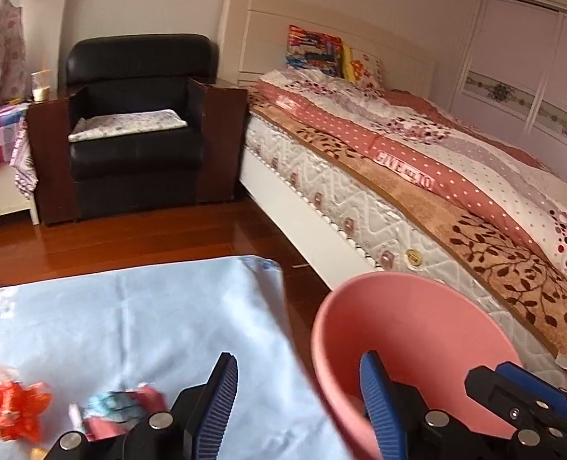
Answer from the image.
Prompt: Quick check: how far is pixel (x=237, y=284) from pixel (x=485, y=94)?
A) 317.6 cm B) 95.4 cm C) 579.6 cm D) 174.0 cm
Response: A

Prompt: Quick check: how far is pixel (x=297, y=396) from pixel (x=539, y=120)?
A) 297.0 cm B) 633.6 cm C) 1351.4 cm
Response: A

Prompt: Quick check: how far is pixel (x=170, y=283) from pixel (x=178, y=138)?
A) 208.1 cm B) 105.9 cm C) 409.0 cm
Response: B

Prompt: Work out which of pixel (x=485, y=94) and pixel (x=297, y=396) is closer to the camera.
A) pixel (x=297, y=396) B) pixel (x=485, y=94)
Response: A

